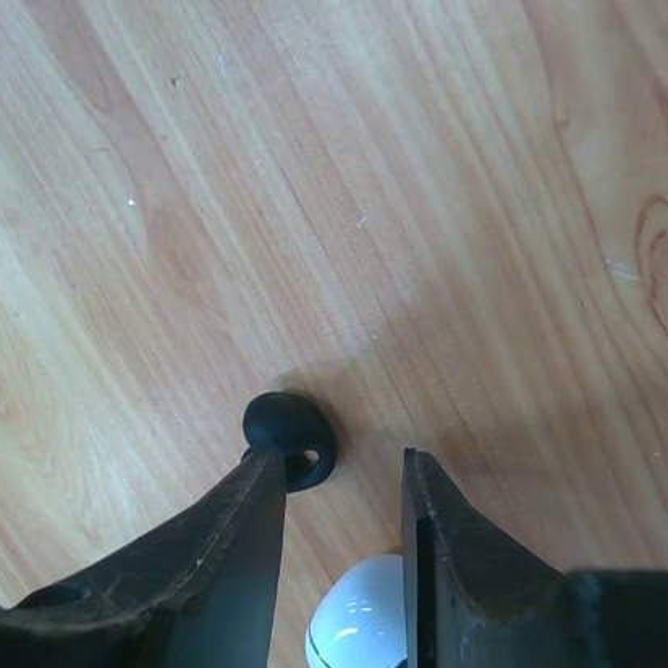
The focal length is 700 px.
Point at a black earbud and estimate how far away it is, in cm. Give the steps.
Pixel: (290, 435)
Opposite edges: (255, 398), (329, 475)
Apparent size = √((329 - 255)² + (475 - 398)²) = 107 px
Actual size ≈ 2.5 cm
Distance = focal length · actual size / apparent size = 700 · 2.5 / 107 = 16.4 cm
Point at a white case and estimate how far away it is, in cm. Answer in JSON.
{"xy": [369, 646], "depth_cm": 15.4}
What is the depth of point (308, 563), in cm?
18.4
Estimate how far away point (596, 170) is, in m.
0.12
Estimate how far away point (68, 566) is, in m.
0.23
